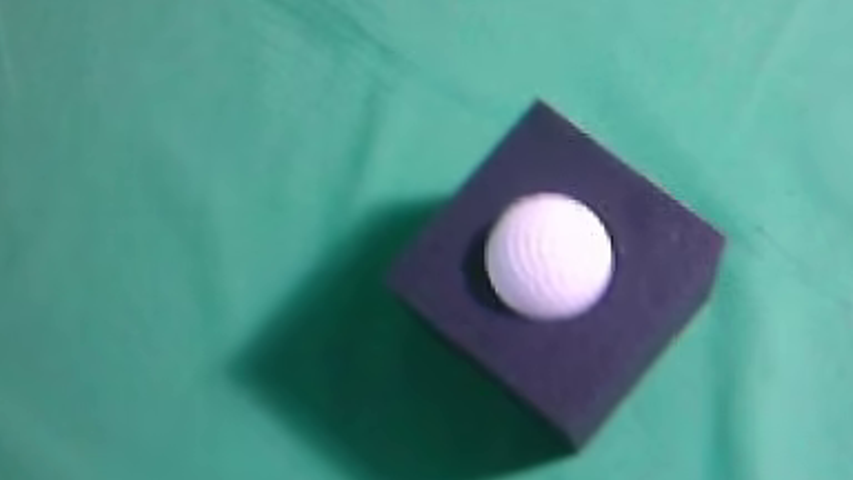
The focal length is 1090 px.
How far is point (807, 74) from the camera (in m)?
0.449
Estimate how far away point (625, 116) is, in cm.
45.4
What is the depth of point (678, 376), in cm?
42.8
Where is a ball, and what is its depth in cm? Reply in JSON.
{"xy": [549, 254], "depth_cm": 34.3}
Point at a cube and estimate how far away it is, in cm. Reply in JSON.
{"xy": [643, 301], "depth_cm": 35.2}
